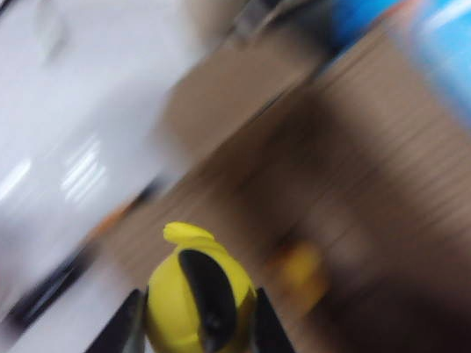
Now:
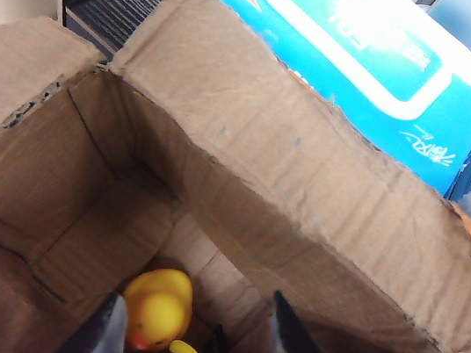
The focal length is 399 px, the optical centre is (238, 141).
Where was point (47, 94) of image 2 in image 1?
[265, 106]
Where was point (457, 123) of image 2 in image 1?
out of view
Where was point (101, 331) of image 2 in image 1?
on the gripper
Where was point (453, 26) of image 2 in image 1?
out of view
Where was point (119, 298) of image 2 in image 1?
on the gripper
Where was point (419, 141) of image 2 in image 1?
out of view
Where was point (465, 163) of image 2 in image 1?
out of view
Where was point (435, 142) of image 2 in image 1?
out of view
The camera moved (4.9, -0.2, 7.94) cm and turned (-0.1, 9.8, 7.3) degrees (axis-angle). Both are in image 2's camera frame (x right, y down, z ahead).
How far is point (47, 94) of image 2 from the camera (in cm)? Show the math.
In image 1: (265, 106)
Lens distortion: small
Corrected for the turn = (265, 106) rotated by (0.1, -9.8, -7.3) degrees = (192, 106)
Parallax in x = 192 - 47 = 145 px
Pixels from centre = 192 - 238 = -46 px
Depth = (focal length * move right - pixels from centre * move ahead) / parallax = (399 * 4.9 - (-46) * 7.94) / 145 = (1955.1 - (-365.24)) / 145 = 2320.34 / 145 = 16.0 cm
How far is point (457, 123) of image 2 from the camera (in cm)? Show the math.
In image 1: out of view, so can't triangulate
Depth: about 21.2 cm
